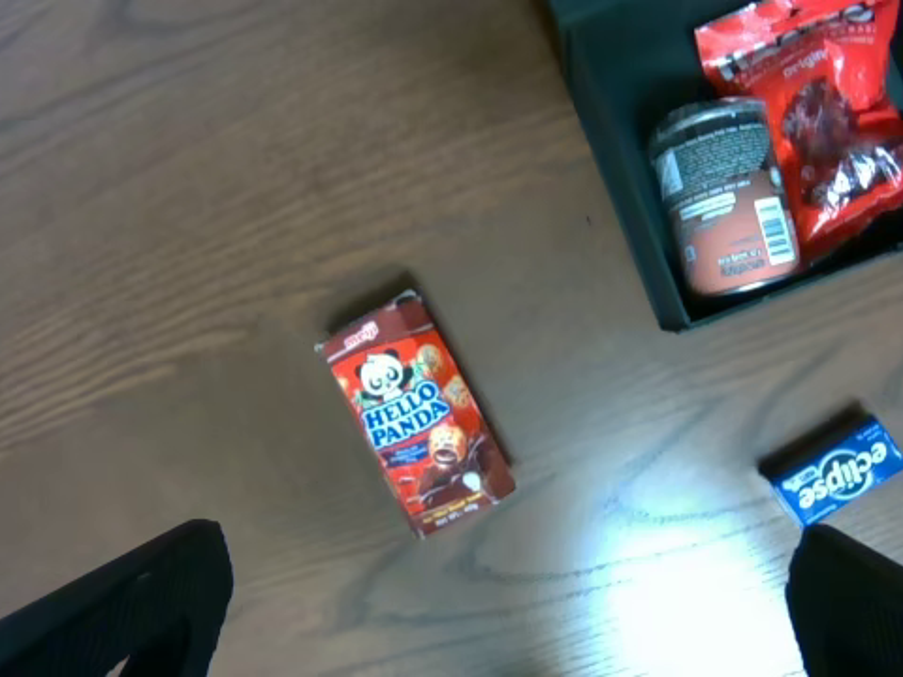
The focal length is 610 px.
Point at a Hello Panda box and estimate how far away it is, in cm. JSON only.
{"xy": [399, 378], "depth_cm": 38.6}
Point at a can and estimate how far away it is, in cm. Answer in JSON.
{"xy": [710, 143], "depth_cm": 33.6}
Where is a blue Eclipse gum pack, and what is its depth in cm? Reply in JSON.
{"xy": [856, 463], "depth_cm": 37.7}
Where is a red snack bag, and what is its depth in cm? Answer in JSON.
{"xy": [792, 53], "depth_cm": 35.5}
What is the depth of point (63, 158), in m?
0.46
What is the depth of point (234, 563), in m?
0.45
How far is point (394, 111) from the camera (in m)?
0.43
